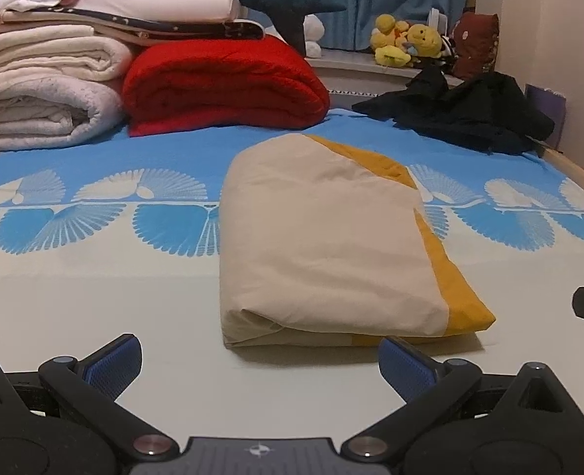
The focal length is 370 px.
Which one is more distant from the lens: pixel <181, 279> or pixel <118, 48>?
Pixel <118, 48>.
What's the straight distance from pixel <278, 229> over to pixel <118, 48>?
Roughly 84.9 cm.
Is the distance from the camera to pixel <243, 304> greater than the distance to pixel <278, 229>?
No.
Compute the depth of pixel <423, 34> in camera coordinates.
Roughly 145.1 cm.
Distance of pixel <91, 126> from camera < 68 cm?
No.
What's the camera depth reading for pixel <391, 433>?
Roughly 6.4 cm.
